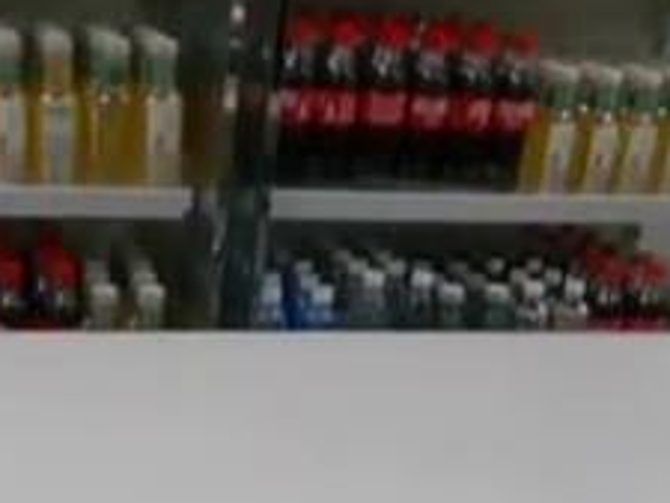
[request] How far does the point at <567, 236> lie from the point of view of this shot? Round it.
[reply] 1.9 m
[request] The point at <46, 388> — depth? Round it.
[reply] 0.5 m
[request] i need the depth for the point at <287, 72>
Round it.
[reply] 1.4 m
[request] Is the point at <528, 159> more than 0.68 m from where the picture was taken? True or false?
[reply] true
